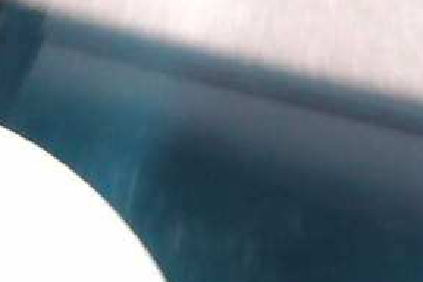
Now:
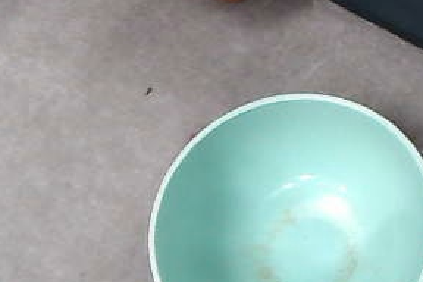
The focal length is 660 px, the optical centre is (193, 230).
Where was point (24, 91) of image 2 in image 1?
out of view
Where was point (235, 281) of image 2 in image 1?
out of view
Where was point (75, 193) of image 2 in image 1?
out of view
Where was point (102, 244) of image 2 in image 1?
out of view
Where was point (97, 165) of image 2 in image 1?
out of view
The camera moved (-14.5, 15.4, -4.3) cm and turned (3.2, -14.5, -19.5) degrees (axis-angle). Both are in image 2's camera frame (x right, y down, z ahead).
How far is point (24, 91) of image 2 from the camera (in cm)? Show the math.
Same point in image 1: out of view, so can't triangulate
Depth ≈ 41.7 cm
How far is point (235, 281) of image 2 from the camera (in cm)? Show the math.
Same point in image 1: out of view, so can't triangulate
Depth ≈ 32.3 cm
